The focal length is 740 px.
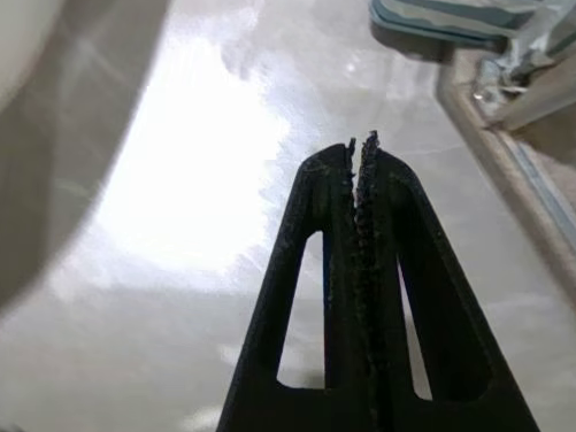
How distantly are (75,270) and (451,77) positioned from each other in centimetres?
33.5

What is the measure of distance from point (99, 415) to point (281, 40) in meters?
0.336

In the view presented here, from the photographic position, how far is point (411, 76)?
0.603 m

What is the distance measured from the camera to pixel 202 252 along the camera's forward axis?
1.948 ft

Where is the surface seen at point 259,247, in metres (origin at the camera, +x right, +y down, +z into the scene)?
(-0.024, 0.025, 0.594)

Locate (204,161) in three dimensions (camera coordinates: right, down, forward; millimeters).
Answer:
(-68, -44, 597)

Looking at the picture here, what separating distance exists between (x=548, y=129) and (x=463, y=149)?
70 millimetres

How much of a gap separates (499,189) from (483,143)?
4.1 centimetres

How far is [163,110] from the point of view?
0.600 m

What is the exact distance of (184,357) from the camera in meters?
0.589

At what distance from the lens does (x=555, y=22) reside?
44.8 cm

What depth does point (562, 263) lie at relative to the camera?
576 mm

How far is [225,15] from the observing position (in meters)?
0.604

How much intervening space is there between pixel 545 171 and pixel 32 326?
420mm

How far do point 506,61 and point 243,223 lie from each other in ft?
0.777

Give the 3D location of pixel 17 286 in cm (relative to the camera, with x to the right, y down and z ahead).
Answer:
(-21.9, 5.7, 59.3)

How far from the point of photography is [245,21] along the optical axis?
1.982 ft

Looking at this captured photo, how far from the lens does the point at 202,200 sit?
0.596m
